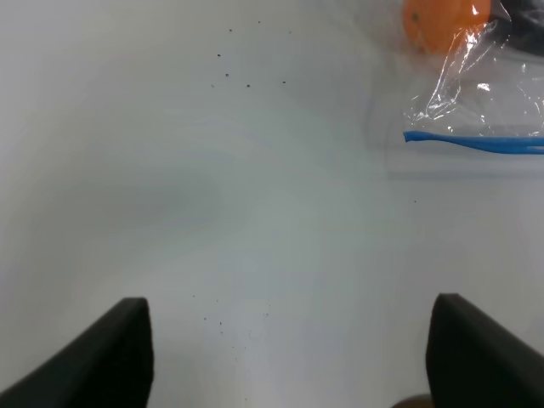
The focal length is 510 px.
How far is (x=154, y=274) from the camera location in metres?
0.370

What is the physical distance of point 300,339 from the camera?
0.345 m

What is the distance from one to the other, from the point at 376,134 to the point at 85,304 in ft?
0.913

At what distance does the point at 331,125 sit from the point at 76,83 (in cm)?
23.4

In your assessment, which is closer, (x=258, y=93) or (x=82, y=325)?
(x=82, y=325)

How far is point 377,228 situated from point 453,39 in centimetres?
23.3

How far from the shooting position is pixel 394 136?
46.4 centimetres

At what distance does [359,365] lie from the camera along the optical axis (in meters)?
0.337

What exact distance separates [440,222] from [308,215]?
0.104m

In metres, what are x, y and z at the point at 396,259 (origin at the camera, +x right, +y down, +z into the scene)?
(0.090, 0.039, 0.386)

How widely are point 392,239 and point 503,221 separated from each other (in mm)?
93

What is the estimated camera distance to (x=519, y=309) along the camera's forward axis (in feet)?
1.199

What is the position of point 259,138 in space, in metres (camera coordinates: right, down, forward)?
(-0.015, -0.061, 0.452)

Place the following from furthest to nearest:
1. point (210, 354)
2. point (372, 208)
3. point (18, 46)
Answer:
point (18, 46) > point (372, 208) > point (210, 354)

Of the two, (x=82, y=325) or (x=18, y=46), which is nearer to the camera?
(x=82, y=325)

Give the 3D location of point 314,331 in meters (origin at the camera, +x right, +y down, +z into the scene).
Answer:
(0.025, 0.084, 0.349)

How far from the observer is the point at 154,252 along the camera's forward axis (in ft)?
1.248

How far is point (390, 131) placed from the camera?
0.467m

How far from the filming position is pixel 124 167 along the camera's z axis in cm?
42.4

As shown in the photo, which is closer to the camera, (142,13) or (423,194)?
(423,194)

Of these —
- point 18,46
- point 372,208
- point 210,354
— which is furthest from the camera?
point 18,46

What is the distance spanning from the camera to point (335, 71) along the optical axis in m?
0.504

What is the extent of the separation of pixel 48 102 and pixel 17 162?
0.225ft
